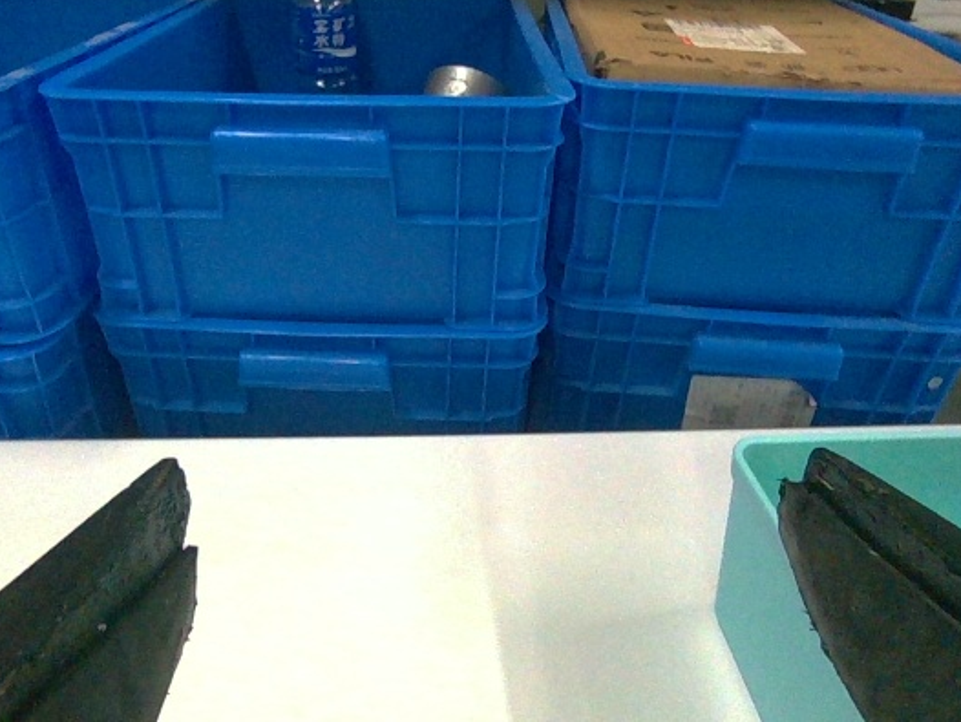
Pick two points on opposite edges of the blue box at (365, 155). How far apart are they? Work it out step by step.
Real size ≈ 29.0 cm
Edges: (68, 149), (552, 160)
Apparent size = √((552 - 68)² + (160 - 149)²) = 484 px
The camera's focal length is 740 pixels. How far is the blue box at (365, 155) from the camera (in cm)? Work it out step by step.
Depth = focal length · real size / apparent size = 740 · 29.0 / 484 = 44.3 cm
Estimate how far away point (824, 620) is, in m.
0.094
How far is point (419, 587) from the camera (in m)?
0.391
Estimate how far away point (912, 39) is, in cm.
63.5
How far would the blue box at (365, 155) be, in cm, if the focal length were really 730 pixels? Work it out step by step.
Depth = focal length · real size / apparent size = 730 · 29.0 / 484 = 43.7 cm
